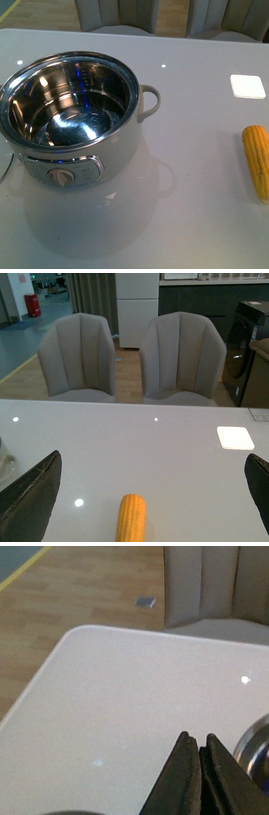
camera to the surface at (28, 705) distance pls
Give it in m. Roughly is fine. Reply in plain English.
Estimated at 0.64 m.
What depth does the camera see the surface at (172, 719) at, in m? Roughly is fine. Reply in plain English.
It's roughly 0.61 m from the lens.
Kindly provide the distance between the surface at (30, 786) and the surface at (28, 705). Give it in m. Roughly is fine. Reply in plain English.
Approximately 0.15 m.
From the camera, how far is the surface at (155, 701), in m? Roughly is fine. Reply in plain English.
The surface at (155, 701) sits about 0.65 m away.
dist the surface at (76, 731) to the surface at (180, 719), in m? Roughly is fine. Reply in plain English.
It comes to 0.15 m.
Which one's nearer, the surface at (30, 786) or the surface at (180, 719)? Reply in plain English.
The surface at (30, 786), it seems.
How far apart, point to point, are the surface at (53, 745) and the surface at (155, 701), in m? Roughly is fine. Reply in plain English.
Roughly 0.17 m in a straight line.
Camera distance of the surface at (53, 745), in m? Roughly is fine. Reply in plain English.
Roughly 0.57 m.
